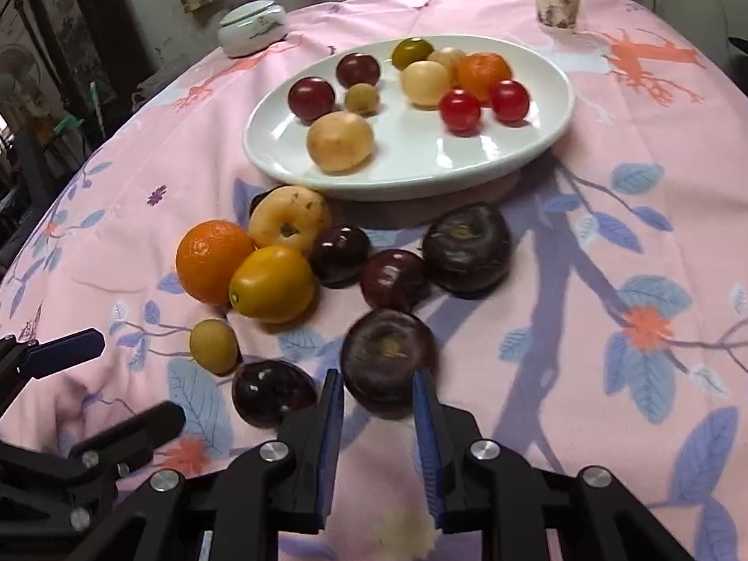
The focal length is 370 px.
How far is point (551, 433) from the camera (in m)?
0.129
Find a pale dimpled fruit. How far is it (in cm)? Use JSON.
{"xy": [427, 78], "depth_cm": 25.4}
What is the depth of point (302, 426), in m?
0.092
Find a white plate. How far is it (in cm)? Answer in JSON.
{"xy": [417, 160], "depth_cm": 23.6}
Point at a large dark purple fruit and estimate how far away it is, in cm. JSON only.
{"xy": [468, 247], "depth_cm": 16.6}
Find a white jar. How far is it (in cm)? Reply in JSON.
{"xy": [259, 23], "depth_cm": 50.6}
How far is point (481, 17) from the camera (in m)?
0.427
